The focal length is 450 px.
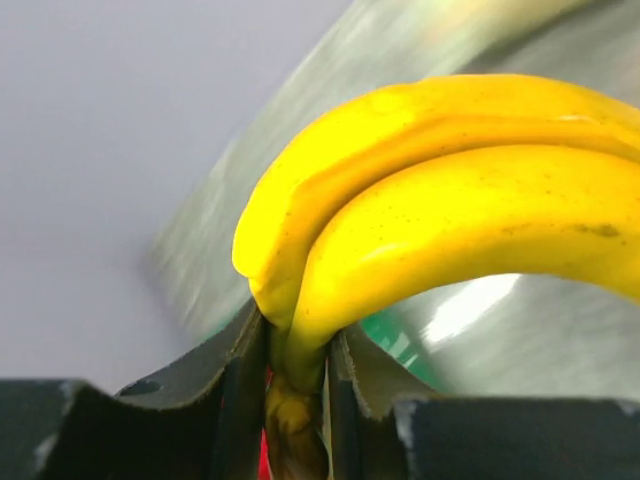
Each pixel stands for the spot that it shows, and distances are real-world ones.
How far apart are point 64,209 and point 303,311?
0.546 m

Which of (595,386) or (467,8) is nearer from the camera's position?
(467,8)

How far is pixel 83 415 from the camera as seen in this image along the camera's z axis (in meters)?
0.033

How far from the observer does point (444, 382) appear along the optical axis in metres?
0.448

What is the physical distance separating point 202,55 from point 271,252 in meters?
0.442

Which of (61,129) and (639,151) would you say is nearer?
(639,151)

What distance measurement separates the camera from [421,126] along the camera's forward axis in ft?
0.297

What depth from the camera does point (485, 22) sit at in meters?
0.364

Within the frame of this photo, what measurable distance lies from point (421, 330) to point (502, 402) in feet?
1.468

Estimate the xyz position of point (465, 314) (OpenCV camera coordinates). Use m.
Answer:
(0.144, 0.073, 0.443)

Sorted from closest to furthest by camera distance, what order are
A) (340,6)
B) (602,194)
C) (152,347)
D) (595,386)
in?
(602,194)
(595,386)
(340,6)
(152,347)

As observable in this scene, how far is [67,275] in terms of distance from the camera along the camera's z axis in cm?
57.4

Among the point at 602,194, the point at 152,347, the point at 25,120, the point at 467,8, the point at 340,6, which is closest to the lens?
the point at 602,194

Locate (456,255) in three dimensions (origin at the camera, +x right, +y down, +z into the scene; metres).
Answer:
(0.026, 0.003, 0.086)

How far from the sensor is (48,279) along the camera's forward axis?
1.806 ft

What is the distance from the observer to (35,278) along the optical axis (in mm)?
536

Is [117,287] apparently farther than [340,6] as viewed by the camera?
Yes

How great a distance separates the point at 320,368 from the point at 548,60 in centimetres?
44.4

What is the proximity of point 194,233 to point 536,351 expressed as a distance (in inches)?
17.79

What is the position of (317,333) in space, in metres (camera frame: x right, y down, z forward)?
(-0.001, 0.022, 0.105)

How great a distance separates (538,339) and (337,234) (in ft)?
1.255

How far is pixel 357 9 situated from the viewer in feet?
1.730

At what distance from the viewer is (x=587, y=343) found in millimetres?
390
